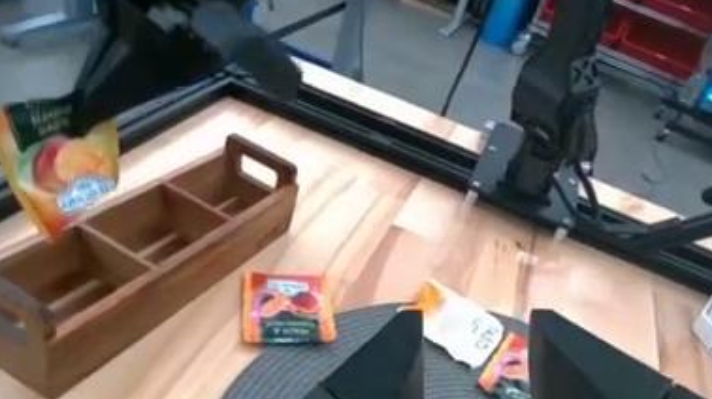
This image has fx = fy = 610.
**Is the orange tea pouch at (x=287, y=298) left or right of the robot hand?**
Left.

**Distance from the jaw tips to the orange tea pouch at (x=287, y=298) along the approach axis? Round it.**
13 in.

**Estimate the straight-line distance from the gripper tips to the wooden tray at (x=51, y=330). Round it.**
12 in.

